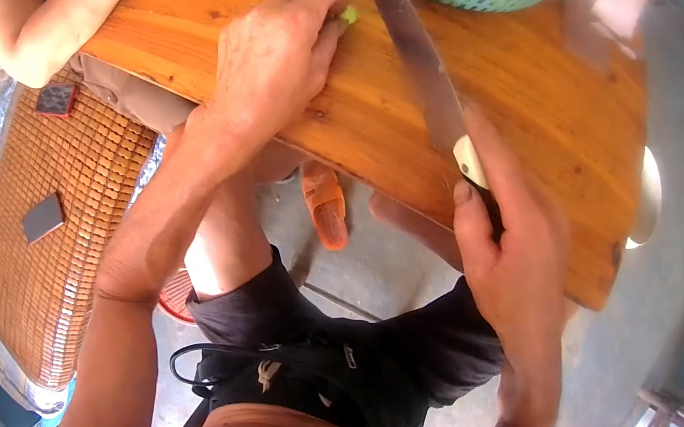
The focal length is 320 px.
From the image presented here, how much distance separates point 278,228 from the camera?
0.91m

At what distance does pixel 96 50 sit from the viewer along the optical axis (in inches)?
9.18

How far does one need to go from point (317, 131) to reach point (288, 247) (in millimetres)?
699

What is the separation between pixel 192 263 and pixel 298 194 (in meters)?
0.54

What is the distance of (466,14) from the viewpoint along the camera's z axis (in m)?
0.24

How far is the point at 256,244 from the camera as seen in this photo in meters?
0.38

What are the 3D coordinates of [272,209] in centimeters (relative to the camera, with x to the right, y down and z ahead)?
(-20.1, -1.1, 90.9)

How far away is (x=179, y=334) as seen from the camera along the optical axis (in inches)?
35.84

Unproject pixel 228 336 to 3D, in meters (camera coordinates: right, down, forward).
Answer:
(-0.148, 0.171, 0.393)

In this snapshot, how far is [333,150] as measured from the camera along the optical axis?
23.6 centimetres

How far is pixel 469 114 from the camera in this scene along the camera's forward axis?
0.18 m

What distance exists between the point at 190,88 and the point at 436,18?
0.23 metres

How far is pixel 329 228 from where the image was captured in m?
0.88

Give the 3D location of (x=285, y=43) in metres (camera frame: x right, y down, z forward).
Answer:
(-0.031, -0.102, 0.169)

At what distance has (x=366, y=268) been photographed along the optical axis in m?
0.90
